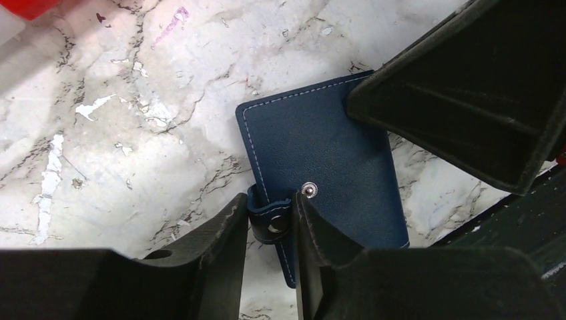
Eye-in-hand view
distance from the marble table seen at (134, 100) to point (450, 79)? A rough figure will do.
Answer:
15 centimeters
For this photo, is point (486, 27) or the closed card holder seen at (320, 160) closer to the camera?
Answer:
Point (486, 27)
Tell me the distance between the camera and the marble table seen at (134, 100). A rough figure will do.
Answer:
15 centimeters
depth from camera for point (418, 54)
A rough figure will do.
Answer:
11 centimeters
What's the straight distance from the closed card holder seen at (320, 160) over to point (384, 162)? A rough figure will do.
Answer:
4 centimeters
